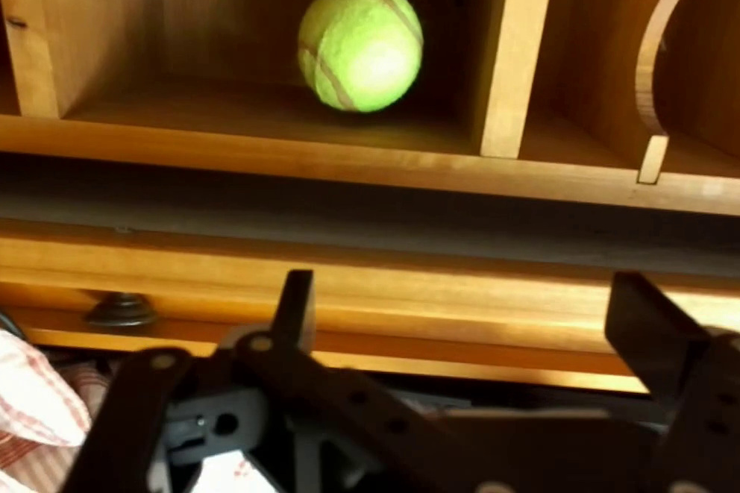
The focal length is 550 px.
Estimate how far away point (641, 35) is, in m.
0.27
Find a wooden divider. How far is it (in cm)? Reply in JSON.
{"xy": [517, 52], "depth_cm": 23.5}
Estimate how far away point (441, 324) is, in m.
0.26
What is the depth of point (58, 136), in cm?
26.0
